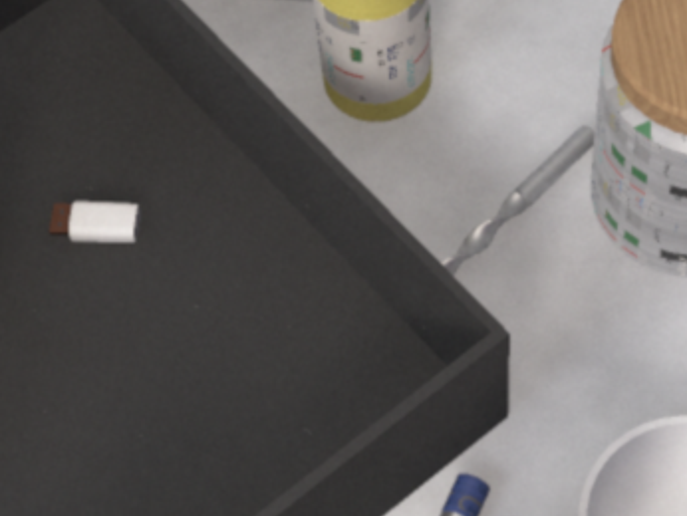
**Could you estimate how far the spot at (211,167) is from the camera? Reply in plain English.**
88 centimeters from the camera.

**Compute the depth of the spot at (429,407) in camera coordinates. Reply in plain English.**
It's roughly 75 centimeters from the lens.

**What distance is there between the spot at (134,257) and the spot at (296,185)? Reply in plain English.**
Around 8 centimeters, point to point.

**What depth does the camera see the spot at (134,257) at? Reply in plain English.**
That's 86 centimeters.

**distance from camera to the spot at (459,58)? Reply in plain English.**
Maybe 90 centimeters.

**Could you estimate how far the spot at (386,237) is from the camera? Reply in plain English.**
I'd estimate 78 centimeters.

